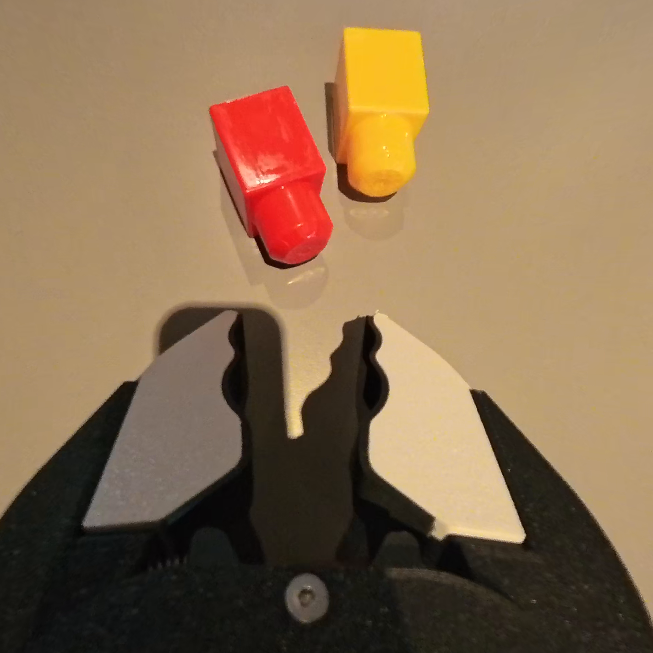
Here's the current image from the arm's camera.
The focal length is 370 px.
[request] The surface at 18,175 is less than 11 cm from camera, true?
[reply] No
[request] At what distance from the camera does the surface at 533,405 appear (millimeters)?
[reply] 155 mm
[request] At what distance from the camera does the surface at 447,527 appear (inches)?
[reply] 2.4 in
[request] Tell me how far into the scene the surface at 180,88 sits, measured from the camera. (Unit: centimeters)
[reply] 17.1 cm
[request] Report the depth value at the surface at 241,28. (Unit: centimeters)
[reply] 18.4 cm
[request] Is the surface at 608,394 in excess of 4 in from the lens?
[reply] Yes
